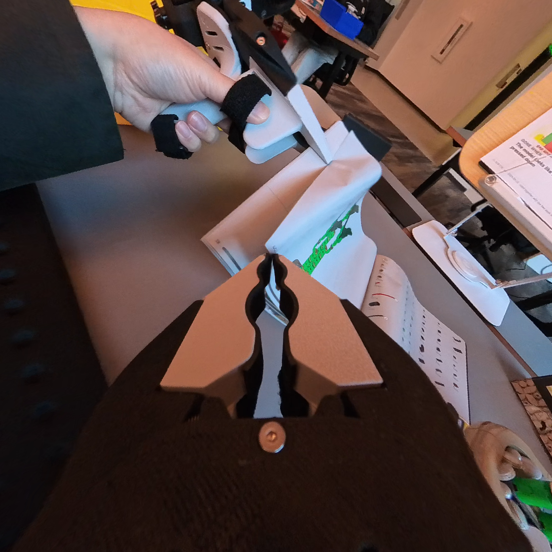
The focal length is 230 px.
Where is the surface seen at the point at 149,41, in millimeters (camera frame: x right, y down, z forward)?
(-84, -156, 154)

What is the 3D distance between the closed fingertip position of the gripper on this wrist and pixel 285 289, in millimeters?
54

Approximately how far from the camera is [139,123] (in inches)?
7.62

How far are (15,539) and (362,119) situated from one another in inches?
170.57

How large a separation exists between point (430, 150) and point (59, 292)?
17.265 ft

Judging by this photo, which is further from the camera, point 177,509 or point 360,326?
point 360,326

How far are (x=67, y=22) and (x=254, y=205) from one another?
0.15 m

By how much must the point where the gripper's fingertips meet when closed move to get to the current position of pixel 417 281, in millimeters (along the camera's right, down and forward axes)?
(232, 23, 224)

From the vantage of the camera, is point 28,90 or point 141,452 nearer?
point 141,452

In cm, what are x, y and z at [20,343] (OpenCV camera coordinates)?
(-14.4, 3.8, 13.0)

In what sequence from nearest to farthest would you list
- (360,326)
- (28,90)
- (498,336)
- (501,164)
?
(360,326), (28,90), (501,164), (498,336)

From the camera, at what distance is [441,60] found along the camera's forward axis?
4.89 metres

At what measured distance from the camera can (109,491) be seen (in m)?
0.04

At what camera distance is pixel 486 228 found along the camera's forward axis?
2028mm

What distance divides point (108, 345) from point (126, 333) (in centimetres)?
1.3

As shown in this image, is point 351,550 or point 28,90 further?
point 28,90

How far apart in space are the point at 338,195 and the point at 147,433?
201 millimetres

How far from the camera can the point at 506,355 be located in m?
0.37

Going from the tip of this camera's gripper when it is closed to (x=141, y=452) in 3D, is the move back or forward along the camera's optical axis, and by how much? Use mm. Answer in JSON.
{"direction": "back", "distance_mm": 105}

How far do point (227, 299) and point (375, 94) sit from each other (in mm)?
6195

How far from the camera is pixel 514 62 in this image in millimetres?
4110

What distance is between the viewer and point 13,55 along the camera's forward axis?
4.99 inches

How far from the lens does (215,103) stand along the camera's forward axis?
197 millimetres

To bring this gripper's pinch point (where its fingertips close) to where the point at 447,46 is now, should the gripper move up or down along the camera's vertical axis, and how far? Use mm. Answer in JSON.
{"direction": "up", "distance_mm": 4753}

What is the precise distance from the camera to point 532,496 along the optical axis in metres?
0.17

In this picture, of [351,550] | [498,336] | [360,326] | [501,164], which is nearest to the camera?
[351,550]

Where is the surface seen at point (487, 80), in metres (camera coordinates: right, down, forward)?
(3.960, -3.669, 4.337)
